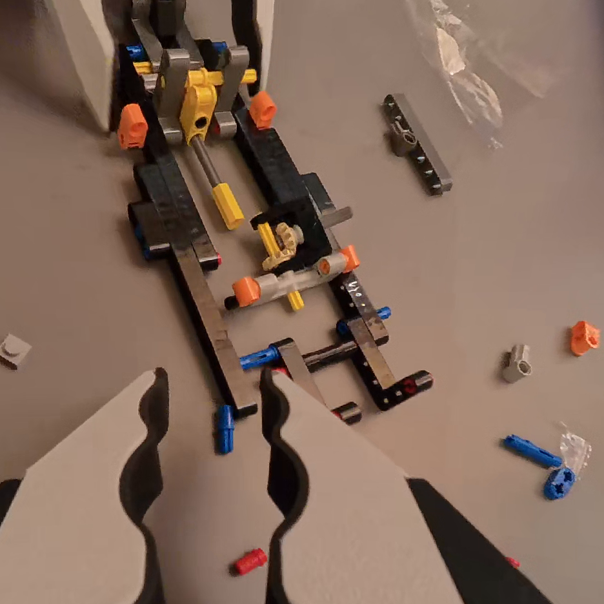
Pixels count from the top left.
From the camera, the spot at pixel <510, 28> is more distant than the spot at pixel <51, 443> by 234 millimeters.
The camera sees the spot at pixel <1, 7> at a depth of 224 millimeters.
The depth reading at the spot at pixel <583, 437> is 239 millimeters.
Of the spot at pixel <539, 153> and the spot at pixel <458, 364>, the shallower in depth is the spot at pixel <458, 364>.
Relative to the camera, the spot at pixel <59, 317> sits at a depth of 167 millimeters.
